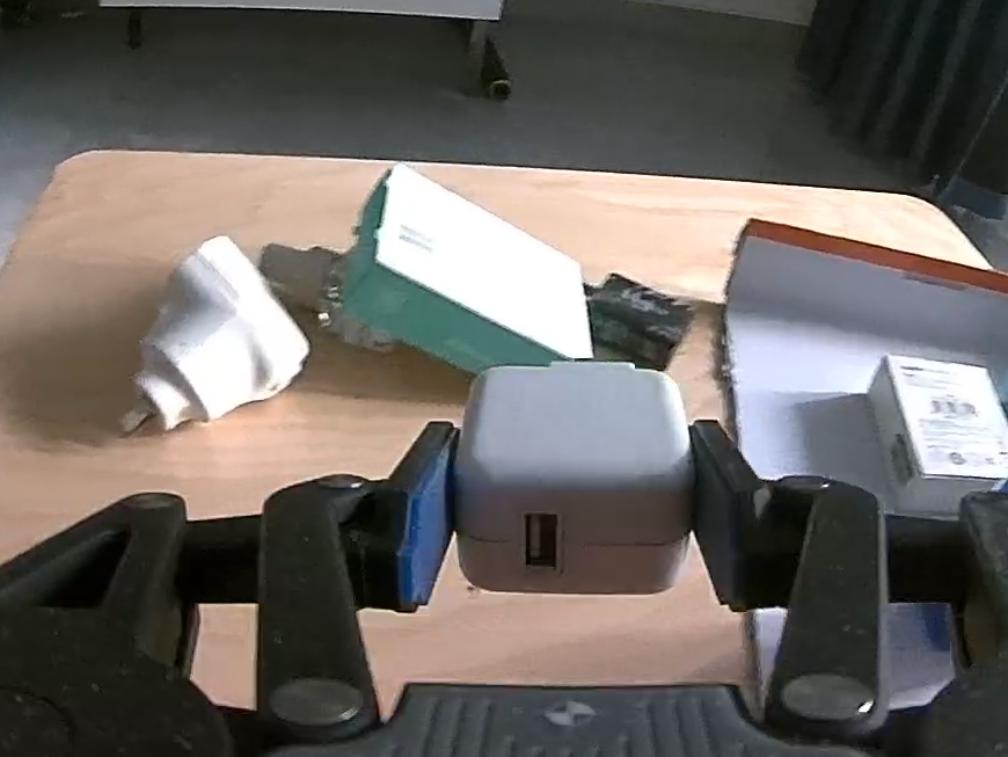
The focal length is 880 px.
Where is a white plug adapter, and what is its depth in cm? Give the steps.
Pixel: (569, 477)
Opposite edges: (453, 477), (692, 477)
Apparent span = 692 − 453 = 239 px
Actual span ≈ 3.4 cm
Distance from the camera = focal length × actual span ÷ apparent span = 880 × 3.4 ÷ 239 = 12.5 cm
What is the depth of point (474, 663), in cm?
25.0
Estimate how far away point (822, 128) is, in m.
1.533
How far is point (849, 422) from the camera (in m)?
0.369
